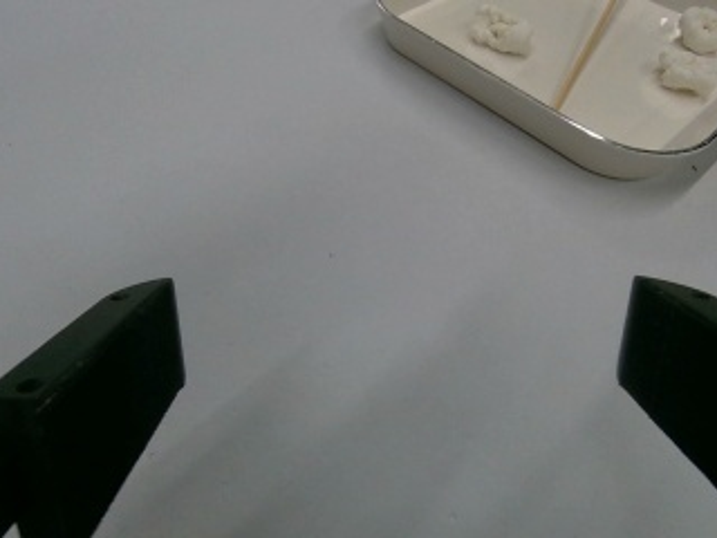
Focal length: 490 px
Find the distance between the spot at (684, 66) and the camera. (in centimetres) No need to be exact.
21 centimetres
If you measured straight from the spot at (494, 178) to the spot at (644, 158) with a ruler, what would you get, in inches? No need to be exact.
2 inches
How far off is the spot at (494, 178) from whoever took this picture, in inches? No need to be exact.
7 inches
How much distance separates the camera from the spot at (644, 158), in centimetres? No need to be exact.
16 centimetres
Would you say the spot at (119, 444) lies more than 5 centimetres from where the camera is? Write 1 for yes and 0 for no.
1
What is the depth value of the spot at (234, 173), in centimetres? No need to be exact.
17 centimetres
